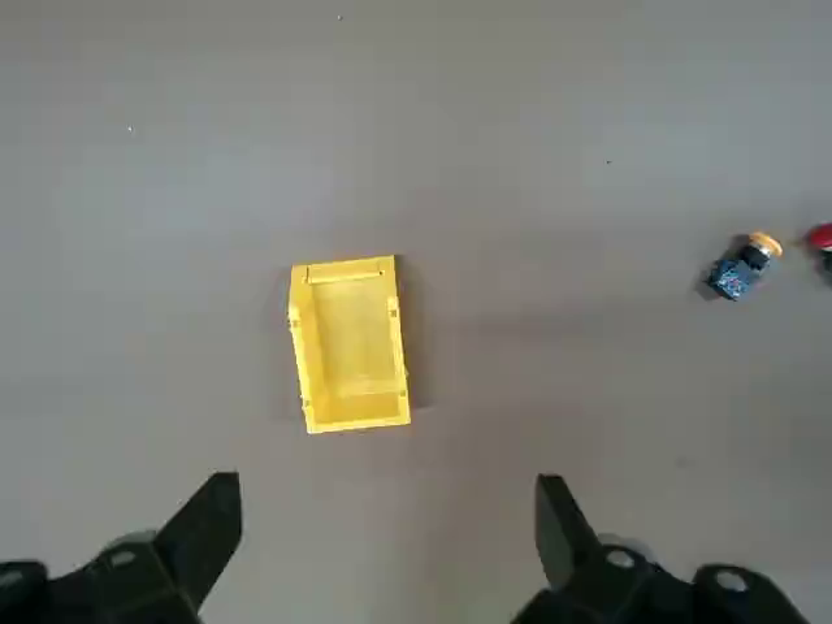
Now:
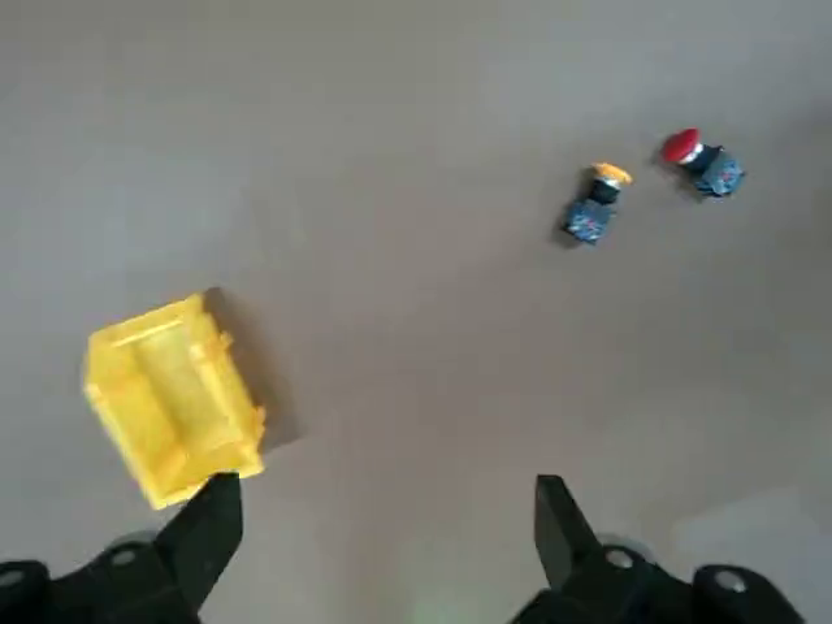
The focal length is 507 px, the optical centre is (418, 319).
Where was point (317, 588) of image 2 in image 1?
[401, 549]
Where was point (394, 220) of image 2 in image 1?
[573, 237]
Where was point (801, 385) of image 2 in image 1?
out of view
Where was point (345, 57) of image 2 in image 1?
[574, 94]
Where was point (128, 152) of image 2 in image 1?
[375, 124]
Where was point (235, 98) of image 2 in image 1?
[477, 103]
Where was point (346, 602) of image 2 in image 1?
[422, 570]
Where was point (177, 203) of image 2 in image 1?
[401, 175]
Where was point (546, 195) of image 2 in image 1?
[703, 249]
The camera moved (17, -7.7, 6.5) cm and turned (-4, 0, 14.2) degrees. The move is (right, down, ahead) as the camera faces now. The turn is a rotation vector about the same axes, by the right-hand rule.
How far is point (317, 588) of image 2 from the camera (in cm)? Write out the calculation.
In image 1: (401, 549)
Lens distortion: small
Corrected for the turn = (401, 549) rotated by (4, 0, -14.2) degrees = (453, 505)
Disparity in x = 453 − 317 = 136 px
Pixels from centre = 453 − 418 = 35 px
Depth = (focal length × move right − pixels from centre × move ahead) / disparity = (507 × 17 − 35 × 6.5) / 136 = (8619 − 227.5) / 136 = 8391.5 / 136 = 61.7 cm
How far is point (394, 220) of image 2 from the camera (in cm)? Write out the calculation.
In image 1: (573, 237)
Lens distortion: small
Corrected for the turn = (573, 237) rotated by (4, 0, -14.2) degrees = (546, 164)
Disparity in x = 546 − 394 = 152 px
Pixels from centre = 546 − 418 = 128 px
Depth = (focal length × move right − pixels from centre × move ahead) / disparity = (507 × 17 − 128 × 6.5) / 152 = (8619 − 832) / 152 = 7787 / 152 = 51.2 cm
